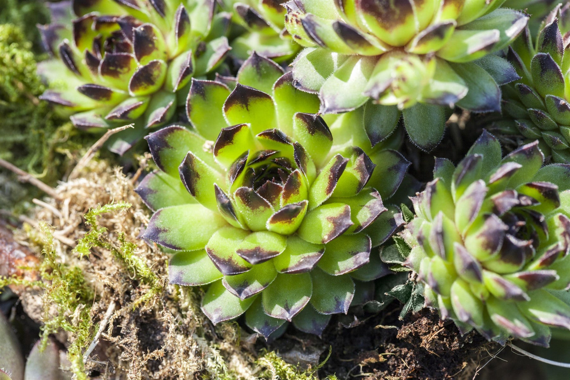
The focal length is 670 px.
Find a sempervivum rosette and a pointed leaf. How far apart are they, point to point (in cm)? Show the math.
Sempervivum rosette: pixel (269, 203), depth ≈ 17.5 cm
Pointed leaf: pixel (180, 225), depth ≈ 18.0 cm
Offset in the image plane ≈ 2.5 cm
Depth offset = 18.0 - 17.5 = 0.5 cm
Distance = sqrt(offset in the image plane^2 + depth offset^2) = sqrt(2.5^2 + 0.5^2) = 2.5 cm
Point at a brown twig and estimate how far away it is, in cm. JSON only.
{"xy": [94, 150], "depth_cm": 21.1}
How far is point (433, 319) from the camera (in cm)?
17.7
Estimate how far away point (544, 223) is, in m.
0.157
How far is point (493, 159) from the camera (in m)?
0.168
